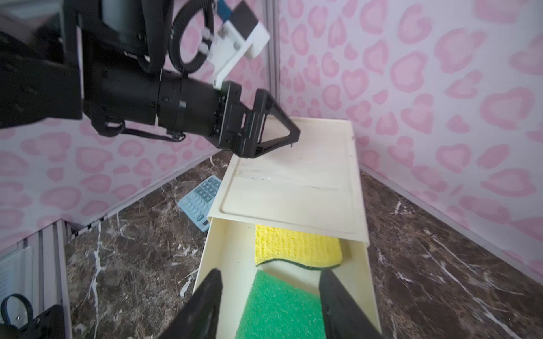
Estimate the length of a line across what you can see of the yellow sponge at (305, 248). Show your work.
Real span ≈ 11.0 cm
Opposite edges: (254, 245), (341, 251)
Apparent span = √((341 - 254)² + (251 - 245)²) = 87 px
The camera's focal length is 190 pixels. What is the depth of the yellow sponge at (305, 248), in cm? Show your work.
Distance = focal length × real span / apparent span = 190 × 11.0 / 87 = 24.0 cm
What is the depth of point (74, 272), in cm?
41.5
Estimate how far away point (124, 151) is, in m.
0.518
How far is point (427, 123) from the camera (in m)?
0.407
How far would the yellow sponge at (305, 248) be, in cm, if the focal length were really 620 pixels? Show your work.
Distance = focal length × real span / apparent span = 620 × 11.0 / 87 = 78.4 cm
